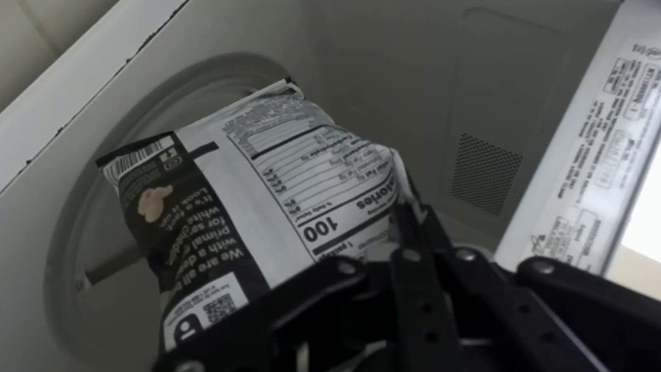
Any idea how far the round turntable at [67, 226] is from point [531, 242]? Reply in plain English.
The distance from the round turntable at [67, 226] to point [531, 242] is 24.7 centimetres.
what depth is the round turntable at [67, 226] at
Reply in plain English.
Along the camera's viewing axis, the round turntable at [67, 226] is 27.0 centimetres out.
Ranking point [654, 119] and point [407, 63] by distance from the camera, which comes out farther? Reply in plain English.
In this photo, of point [654, 119] and point [407, 63], the more distant one is point [407, 63].
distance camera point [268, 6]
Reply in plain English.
The range from the camera to point [268, 6] is 33.7 centimetres.
